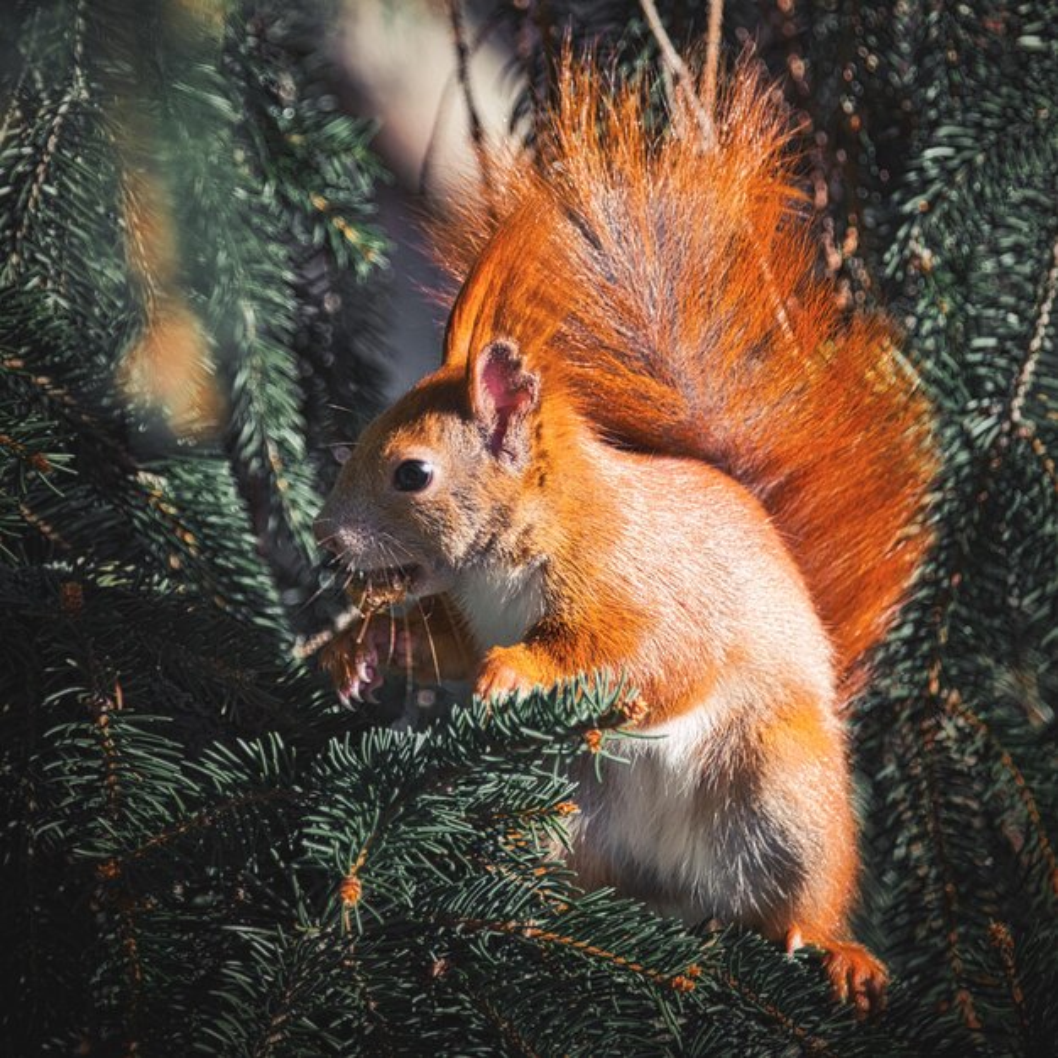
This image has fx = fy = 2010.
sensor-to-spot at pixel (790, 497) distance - 50.4 cm
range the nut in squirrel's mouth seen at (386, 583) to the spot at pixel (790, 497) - 10.7 cm
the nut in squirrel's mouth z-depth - 46.9 cm
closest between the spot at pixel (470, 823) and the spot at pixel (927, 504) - the spot at pixel (470, 823)
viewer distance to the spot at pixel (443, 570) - 46.6 cm
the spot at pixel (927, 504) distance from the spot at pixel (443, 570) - 12.7 cm
